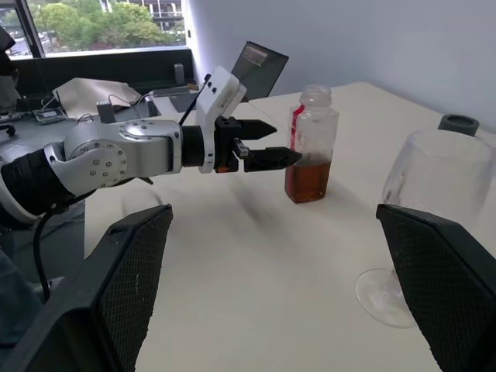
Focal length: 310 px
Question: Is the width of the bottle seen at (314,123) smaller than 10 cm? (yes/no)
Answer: yes

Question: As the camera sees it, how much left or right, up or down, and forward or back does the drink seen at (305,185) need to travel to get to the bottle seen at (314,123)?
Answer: right: 0 cm, up: 7 cm and back: 5 cm

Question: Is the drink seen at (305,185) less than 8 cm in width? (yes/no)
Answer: yes

